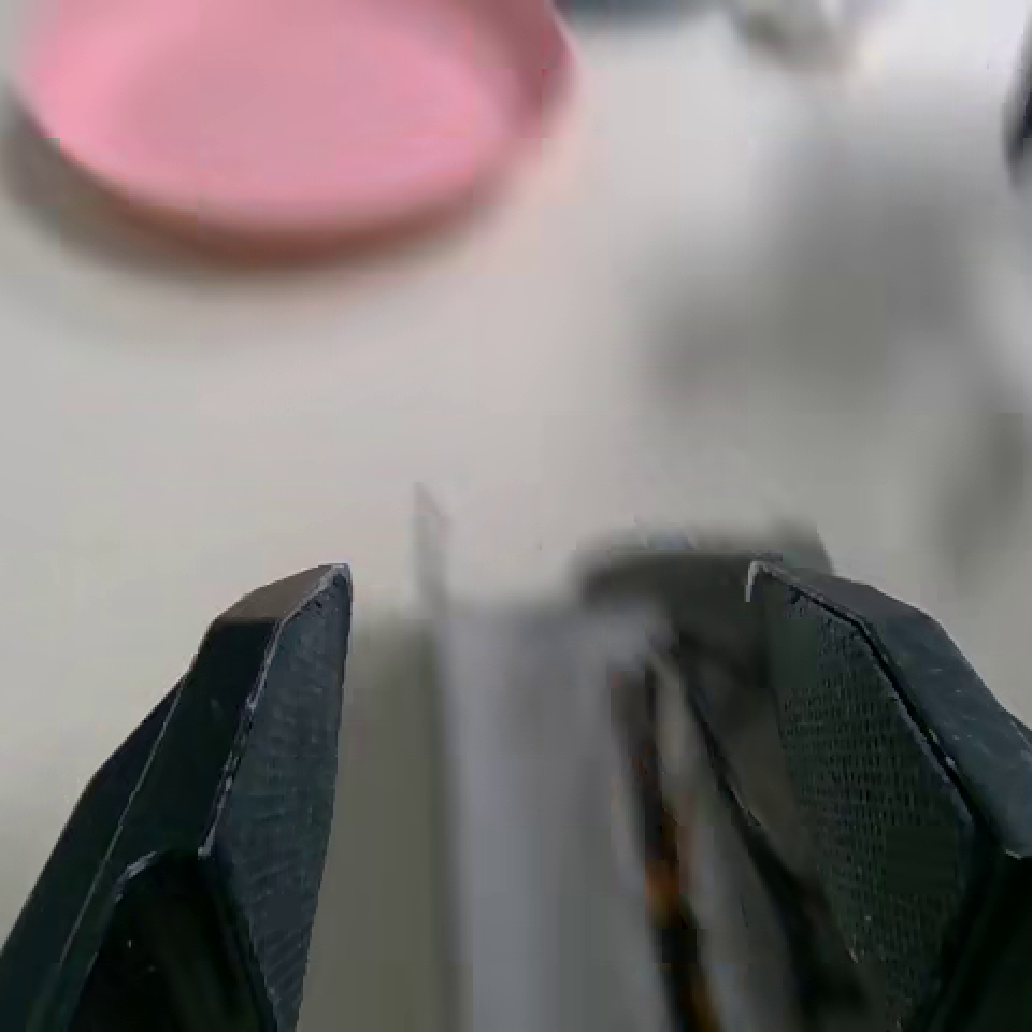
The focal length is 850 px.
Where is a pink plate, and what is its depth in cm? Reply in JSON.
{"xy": [437, 76], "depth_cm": 33.3}
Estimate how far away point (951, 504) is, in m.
0.23
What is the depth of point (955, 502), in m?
0.23
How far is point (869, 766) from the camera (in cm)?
7.3
